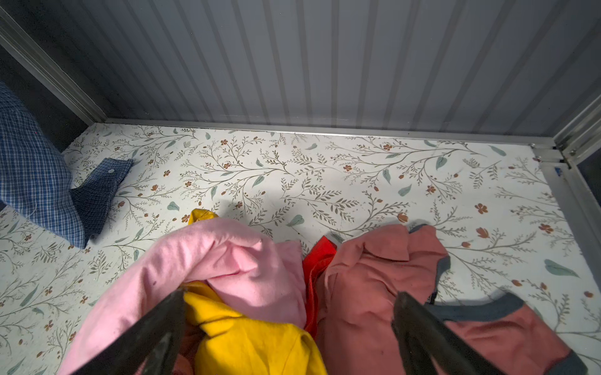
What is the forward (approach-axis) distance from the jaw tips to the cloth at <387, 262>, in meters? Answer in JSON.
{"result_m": 0.137}

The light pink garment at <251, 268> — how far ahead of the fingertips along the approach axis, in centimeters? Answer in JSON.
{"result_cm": 10.3}

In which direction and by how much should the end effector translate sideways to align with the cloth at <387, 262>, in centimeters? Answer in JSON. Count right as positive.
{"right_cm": 12.8}

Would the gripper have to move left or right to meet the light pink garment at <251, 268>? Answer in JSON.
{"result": "left"}

